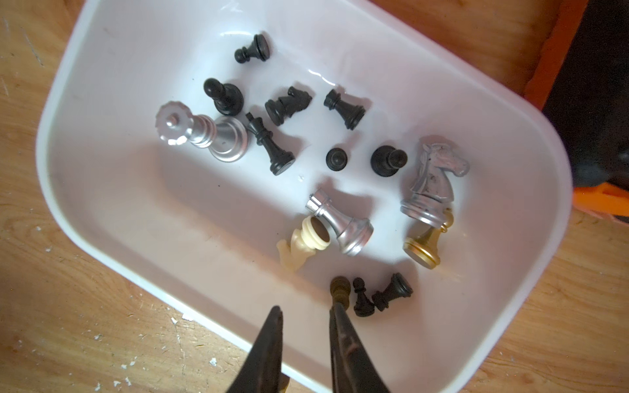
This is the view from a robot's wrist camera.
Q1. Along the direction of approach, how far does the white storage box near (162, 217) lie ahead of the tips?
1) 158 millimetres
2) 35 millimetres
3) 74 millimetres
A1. 3

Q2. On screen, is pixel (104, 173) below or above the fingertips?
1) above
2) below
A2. 1

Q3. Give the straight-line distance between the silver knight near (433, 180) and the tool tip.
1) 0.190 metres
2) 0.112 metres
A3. 2

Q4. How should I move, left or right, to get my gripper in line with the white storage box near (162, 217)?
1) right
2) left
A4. 2

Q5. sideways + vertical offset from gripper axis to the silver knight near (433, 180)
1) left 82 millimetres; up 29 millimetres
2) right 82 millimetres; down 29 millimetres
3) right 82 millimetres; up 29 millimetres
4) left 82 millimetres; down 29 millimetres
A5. 3

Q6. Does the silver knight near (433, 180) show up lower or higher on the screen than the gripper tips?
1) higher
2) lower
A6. 1

